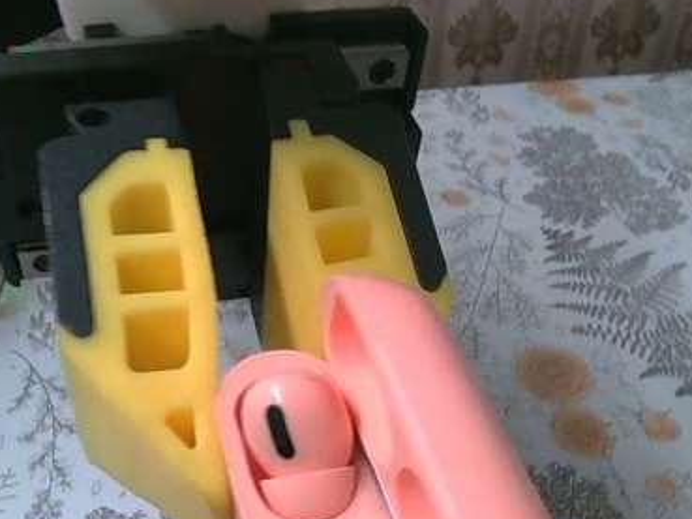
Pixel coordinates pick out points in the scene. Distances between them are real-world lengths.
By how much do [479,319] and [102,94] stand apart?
0.332m

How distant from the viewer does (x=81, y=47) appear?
0.460ft

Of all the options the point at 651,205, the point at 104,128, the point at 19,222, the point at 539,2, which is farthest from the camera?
the point at 539,2

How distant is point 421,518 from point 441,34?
2.303ft

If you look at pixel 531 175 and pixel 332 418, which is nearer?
pixel 332 418

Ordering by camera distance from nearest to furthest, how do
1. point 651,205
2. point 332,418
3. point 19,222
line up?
1. point 332,418
2. point 19,222
3. point 651,205

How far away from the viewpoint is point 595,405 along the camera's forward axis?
1.281 feet

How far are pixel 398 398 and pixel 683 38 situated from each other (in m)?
0.804

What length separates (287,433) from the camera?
3.89 inches

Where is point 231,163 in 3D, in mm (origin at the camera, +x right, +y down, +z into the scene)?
(-25, -21, 160)

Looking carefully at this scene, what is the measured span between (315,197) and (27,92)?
0.059 m

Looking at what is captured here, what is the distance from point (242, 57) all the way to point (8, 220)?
6.4 centimetres

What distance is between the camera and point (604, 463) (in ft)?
1.184

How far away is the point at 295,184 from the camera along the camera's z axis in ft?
0.428

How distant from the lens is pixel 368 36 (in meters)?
0.165

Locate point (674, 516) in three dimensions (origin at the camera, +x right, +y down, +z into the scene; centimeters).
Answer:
(14.6, 11.5, 33.9)

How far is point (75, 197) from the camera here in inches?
4.76

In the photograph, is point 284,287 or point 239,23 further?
point 239,23

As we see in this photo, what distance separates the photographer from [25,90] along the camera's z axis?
135mm

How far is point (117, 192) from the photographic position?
4.79 inches

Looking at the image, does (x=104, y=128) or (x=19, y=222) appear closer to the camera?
(x=104, y=128)

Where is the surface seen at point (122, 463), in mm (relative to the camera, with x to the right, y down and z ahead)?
(-37, 34, 115)
